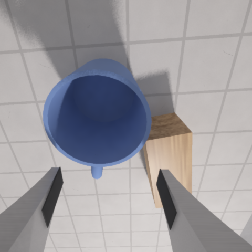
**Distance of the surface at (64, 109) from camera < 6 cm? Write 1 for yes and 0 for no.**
0

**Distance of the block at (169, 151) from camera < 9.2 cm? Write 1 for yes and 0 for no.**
0

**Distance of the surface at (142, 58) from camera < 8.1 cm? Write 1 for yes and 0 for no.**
0

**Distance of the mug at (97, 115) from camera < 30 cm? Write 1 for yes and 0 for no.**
1

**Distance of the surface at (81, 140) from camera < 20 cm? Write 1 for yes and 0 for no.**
1

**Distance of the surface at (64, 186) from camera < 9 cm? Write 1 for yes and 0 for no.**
0

